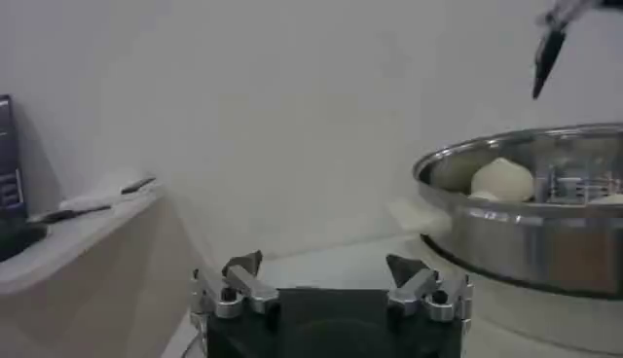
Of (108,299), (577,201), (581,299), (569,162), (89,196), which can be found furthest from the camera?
(108,299)

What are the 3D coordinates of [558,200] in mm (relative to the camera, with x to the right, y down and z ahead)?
(314, 27, 401)

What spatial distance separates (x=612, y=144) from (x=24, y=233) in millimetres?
803

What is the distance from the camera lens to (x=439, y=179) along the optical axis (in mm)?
448

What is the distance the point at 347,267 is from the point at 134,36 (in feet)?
2.009

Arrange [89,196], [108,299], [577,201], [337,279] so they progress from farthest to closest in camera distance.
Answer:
[108,299], [89,196], [337,279], [577,201]

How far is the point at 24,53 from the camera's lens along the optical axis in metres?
0.630

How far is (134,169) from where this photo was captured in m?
0.691

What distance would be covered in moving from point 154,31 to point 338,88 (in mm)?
375

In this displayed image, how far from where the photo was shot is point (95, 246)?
73.5cm

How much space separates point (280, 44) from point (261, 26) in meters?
0.049

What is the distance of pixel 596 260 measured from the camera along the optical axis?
0.740 ft

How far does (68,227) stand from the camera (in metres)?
0.526

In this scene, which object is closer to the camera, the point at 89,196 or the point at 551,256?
the point at 551,256

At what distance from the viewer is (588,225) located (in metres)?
0.221

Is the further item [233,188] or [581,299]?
[233,188]

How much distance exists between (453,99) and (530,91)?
14.5cm

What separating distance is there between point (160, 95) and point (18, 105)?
0.293 m

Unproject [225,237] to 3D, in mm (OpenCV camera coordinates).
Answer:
(-191, 133, 732)

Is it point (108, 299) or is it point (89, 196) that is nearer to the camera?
point (89, 196)

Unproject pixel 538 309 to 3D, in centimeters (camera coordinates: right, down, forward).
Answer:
(19.0, 10.8, 26.3)

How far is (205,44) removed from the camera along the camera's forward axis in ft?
2.046

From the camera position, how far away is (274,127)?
2.175 feet
